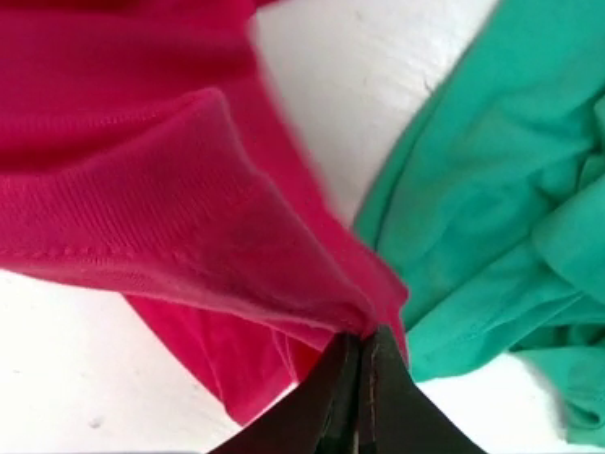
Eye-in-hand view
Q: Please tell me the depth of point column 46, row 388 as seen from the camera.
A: ~30.2 cm
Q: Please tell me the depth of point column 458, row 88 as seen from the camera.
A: ~26.4 cm
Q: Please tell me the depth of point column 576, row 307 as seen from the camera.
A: ~25.2 cm
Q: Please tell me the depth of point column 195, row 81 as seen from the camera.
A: ~26.9 cm
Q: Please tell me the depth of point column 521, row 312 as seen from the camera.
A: ~25.3 cm
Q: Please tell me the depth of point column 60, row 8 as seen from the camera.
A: ~27.2 cm
